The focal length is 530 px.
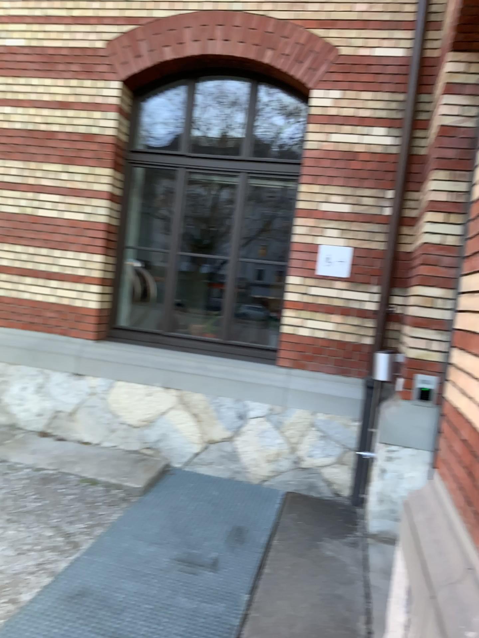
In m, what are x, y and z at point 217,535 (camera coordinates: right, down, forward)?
(-0.14, 1.46, 3.48)

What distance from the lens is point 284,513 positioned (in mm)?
3891

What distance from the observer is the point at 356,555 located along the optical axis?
3338 mm

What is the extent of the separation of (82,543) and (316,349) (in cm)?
232

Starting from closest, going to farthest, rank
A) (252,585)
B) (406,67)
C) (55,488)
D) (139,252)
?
1. (252,585)
2. (55,488)
3. (406,67)
4. (139,252)

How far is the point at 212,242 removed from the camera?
4914mm

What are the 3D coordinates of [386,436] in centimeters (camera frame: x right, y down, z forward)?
(102, 85, 366)

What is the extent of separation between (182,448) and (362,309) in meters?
1.94

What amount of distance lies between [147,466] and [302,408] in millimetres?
1354

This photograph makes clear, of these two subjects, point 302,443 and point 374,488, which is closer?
point 374,488

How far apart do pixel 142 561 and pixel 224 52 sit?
4.00m

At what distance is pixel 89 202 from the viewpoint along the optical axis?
16.0 ft

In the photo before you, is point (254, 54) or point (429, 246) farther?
point (254, 54)

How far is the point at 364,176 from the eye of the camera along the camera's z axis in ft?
14.3

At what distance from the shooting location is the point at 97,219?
4883 mm

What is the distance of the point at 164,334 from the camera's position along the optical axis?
4.96m

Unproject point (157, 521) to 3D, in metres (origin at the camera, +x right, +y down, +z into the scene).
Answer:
(-0.55, 1.41, 3.59)

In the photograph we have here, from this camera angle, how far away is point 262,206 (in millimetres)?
4863

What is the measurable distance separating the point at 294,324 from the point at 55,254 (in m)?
2.24

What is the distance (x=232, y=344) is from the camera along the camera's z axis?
16.1ft

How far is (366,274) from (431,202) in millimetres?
919

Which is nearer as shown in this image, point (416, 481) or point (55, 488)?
point (416, 481)

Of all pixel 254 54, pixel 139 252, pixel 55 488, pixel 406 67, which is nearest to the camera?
pixel 55 488
